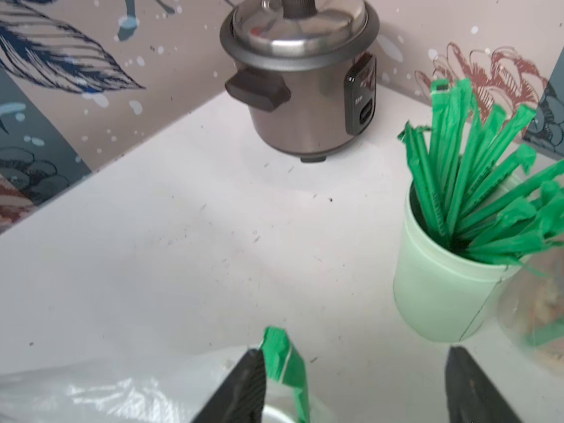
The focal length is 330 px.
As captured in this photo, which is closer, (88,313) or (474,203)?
(474,203)

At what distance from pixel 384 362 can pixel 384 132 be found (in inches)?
12.87

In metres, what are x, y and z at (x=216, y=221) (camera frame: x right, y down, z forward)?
(-0.082, 0.010, 0.485)

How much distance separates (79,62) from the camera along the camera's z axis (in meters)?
0.56

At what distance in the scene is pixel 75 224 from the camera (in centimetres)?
52.9

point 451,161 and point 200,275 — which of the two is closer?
point 451,161

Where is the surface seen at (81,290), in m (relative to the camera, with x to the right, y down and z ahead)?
(-0.227, 0.083, 0.467)

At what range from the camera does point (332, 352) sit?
1.177 ft

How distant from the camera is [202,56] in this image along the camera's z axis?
2.224 ft

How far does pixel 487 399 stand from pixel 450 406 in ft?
0.08

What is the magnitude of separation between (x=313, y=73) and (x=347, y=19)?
75 mm

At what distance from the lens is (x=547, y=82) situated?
41.1 cm

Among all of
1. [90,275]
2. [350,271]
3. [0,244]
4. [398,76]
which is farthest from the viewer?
[398,76]

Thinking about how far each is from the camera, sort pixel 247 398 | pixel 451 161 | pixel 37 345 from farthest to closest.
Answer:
pixel 37 345 → pixel 451 161 → pixel 247 398

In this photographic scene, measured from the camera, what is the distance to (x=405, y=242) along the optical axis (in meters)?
0.28

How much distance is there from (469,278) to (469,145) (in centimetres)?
10.3

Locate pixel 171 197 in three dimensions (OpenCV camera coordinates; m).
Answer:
(-0.151, -0.022, 0.526)

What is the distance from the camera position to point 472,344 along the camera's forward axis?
1.077 feet

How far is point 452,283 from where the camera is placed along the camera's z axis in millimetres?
245

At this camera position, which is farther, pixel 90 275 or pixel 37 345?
pixel 90 275

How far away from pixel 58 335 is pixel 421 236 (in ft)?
1.33

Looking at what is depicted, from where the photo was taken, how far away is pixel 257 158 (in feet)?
1.78

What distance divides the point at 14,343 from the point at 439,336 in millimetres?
452
